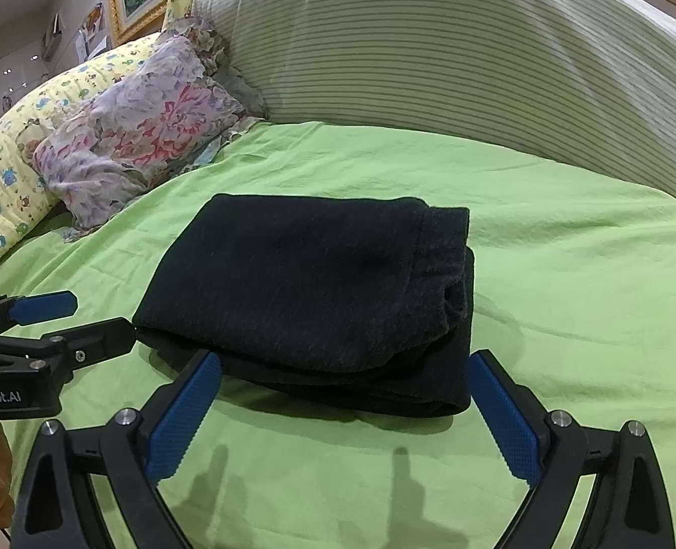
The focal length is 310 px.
<question>Report the depth value at pixel (x=559, y=400). In cm, please. Tell me briefly.</question>
<answer>I'd estimate 15.8cm.</answer>
<question>How far does the camera sit from pixel (x=325, y=425), in cm? Tell me briefly.</question>
<answer>Roughly 17.4cm.</answer>
<question>Camera distance of pixel (x=499, y=41), in cm? Tell me briefly.</question>
<answer>25.1cm.</answer>
<question>Between pixel (x=565, y=240) and pixel (x=499, y=41), what's the distance, in cm? Tell me briefly.</question>
<answer>That's roughly 24.3cm.</answer>
<question>Estimate the camera's range to pixel (x=230, y=406). In cm, please. Tell me briefly.</question>
<answer>It's roughly 18.9cm from the lens.</answer>
<question>Pixel (x=400, y=11) is less than 10cm from camera, true?</question>
<answer>No.</answer>
<question>Say which is nearer to the lens: pixel (x=108, y=248) or pixel (x=565, y=240). Tell me briefly.</question>
<answer>Should be pixel (x=565, y=240).</answer>
